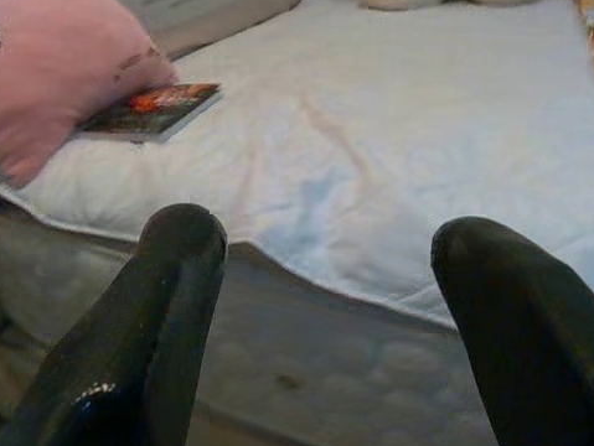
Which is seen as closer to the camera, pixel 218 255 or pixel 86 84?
pixel 218 255

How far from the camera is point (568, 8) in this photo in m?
1.133

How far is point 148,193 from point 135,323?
1.857ft

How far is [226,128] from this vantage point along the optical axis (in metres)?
0.692

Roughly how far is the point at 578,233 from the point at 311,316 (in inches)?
10.38

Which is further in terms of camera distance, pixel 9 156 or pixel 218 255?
pixel 9 156

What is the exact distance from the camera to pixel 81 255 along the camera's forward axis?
65.0 centimetres

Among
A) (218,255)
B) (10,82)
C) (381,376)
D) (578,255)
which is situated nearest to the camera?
(218,255)

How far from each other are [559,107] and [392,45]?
42.4 cm

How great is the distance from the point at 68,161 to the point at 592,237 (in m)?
0.617

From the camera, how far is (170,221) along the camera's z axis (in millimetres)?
95

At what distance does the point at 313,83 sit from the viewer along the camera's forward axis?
82.5 cm

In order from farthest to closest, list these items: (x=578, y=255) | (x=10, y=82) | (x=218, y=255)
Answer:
(x=10, y=82) > (x=578, y=255) > (x=218, y=255)

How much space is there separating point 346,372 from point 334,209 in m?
0.173

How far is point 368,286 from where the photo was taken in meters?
0.484

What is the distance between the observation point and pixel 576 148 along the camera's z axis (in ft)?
1.832

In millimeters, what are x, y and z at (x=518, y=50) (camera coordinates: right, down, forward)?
(395, -308, 882)

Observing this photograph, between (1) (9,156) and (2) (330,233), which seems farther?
(1) (9,156)

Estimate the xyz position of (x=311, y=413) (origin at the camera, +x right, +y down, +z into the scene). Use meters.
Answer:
(0.017, 0.220, 0.598)

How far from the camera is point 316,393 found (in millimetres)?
578

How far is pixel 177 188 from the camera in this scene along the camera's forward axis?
23.35 inches

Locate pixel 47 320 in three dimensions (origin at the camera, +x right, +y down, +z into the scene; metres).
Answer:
(-0.374, 0.146, 0.759)

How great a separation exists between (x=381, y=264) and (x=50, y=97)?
50.2cm
